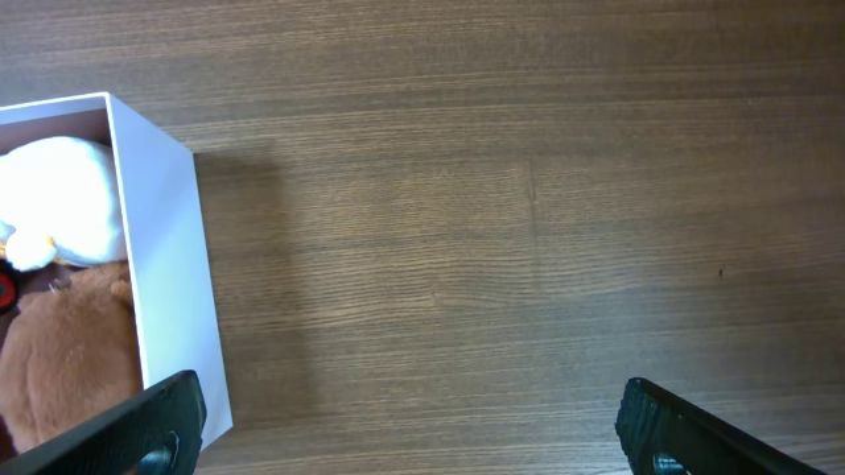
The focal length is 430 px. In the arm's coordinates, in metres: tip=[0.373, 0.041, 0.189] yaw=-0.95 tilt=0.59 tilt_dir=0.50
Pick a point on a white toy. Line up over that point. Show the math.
White toy: at (60, 199)
Going straight down, the gripper lands at: (396, 332)
Error right in the image ~ -0.177 m
Error up in the image ~ 0.071 m
Image right, in the arm's axes = (cos(yaw), sin(yaw)) = (cos(-0.95), sin(-0.95)) = (0.582, -0.813)
Image up, in the arm's axes = (-sin(yaw), cos(yaw)) = (0.813, 0.582)
Move = error right * image right + error up * image up = -0.177 * (0.582, -0.813) + 0.071 * (0.813, 0.582) = (-0.045, 0.185) m
New position = tip + move = (0.373, 0.041) + (-0.045, 0.185) = (0.328, 0.226) m
Distance to move = sqrt((-0.045)**2 + 0.185**2) = 0.190 m
Lined up before moving (within 0.02 m)? 0.190 >= 0.02, so no
